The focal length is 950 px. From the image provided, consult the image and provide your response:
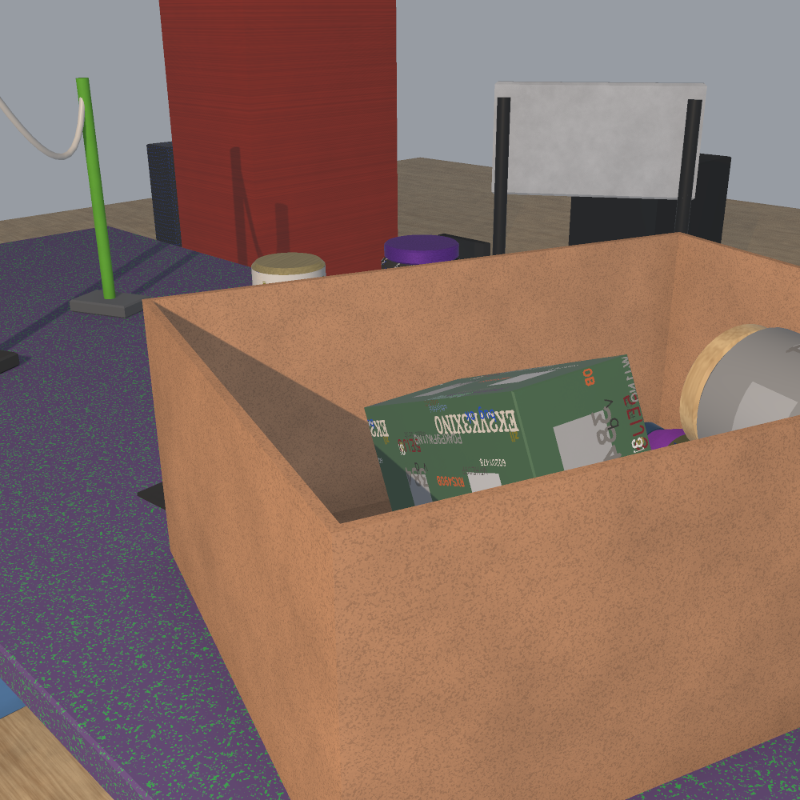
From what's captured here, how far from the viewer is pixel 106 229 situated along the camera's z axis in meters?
1.095

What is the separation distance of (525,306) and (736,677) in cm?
31.5

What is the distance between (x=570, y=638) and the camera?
14.64 inches

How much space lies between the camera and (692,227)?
304.2 cm

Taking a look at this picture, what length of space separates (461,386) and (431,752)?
0.705 ft

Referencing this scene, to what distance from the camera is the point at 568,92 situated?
1.935m

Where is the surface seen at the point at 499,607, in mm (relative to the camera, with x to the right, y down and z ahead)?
(37, 76, 349)

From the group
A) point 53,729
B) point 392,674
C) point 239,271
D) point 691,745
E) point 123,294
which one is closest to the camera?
point 392,674

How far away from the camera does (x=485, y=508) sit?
0.330 metres

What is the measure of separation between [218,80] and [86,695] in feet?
4.894

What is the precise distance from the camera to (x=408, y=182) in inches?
231.44

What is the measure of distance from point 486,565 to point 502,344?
13.83 inches

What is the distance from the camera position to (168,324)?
51.2cm

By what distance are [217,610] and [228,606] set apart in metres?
0.033

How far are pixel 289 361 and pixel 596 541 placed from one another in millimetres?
297

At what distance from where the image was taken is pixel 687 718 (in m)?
0.423

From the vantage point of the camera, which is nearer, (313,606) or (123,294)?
(313,606)

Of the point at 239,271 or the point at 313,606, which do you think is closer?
the point at 313,606

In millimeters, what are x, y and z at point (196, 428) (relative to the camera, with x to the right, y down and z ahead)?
(-102, 14, 475)

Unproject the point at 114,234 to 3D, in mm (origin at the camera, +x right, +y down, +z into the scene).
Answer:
(-454, -263, 1516)

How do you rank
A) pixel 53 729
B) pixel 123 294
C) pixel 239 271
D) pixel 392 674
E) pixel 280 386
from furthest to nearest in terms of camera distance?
pixel 239 271, pixel 123 294, pixel 280 386, pixel 53 729, pixel 392 674

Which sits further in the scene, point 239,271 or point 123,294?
point 239,271

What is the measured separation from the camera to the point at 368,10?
1863 mm
